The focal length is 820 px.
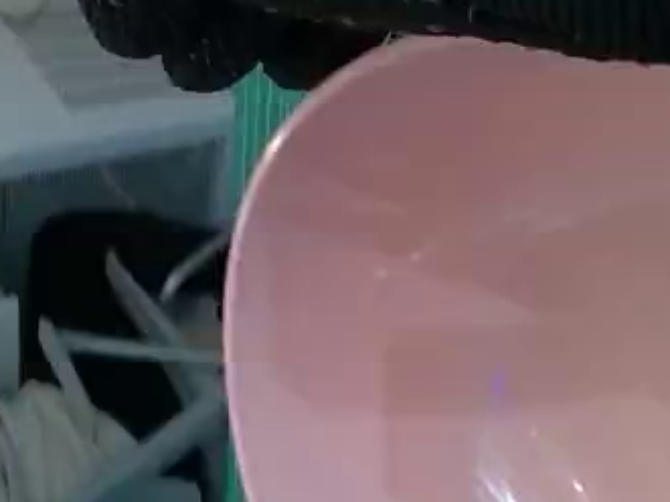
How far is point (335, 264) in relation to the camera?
16.2 centimetres

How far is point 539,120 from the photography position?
5.34 inches

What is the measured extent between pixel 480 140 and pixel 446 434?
2.66 inches

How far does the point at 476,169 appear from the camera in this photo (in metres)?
0.147

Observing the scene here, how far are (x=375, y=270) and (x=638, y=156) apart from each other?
0.172 ft

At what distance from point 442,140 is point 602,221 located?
0.033m

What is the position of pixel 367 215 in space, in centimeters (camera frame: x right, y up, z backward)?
(0.6, 0.7, -15.6)

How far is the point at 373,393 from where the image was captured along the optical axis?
6.84 inches

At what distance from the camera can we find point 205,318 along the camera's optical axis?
1268mm

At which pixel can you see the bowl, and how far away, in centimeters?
(575, 351), 16.8 centimeters

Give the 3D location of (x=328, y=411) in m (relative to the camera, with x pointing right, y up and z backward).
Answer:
(-0.002, -0.033, -0.173)

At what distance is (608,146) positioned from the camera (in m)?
0.137

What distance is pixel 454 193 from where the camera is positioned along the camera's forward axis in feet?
0.501

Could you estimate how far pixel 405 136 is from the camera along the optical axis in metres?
0.138

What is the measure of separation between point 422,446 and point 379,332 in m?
0.026
